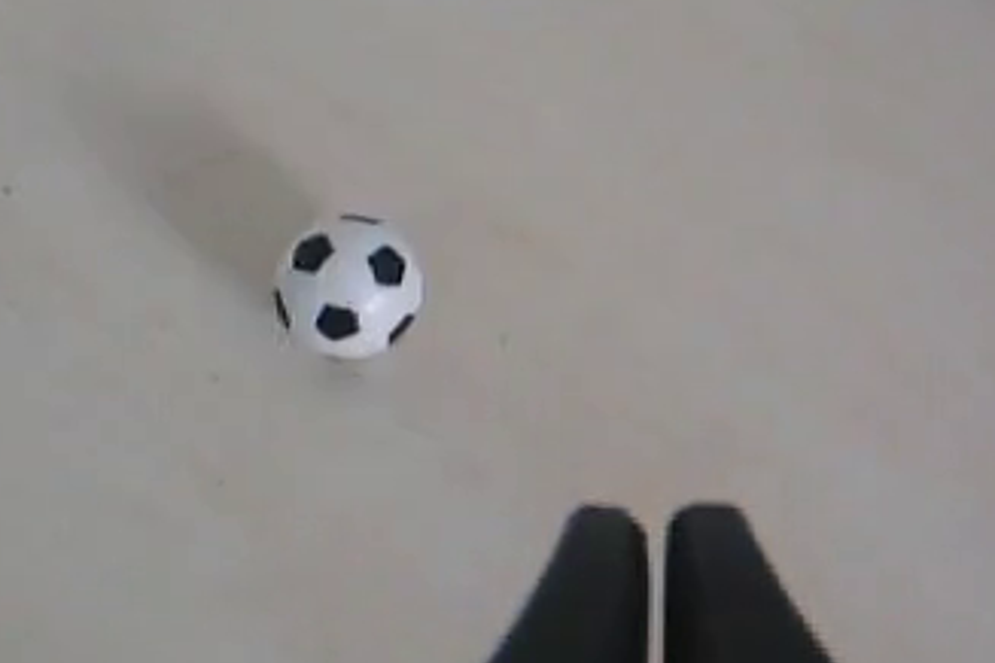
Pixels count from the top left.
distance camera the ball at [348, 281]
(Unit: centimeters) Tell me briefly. The depth of the ball at [348, 281] is 35.2 centimeters.
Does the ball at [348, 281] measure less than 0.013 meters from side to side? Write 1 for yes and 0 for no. 0
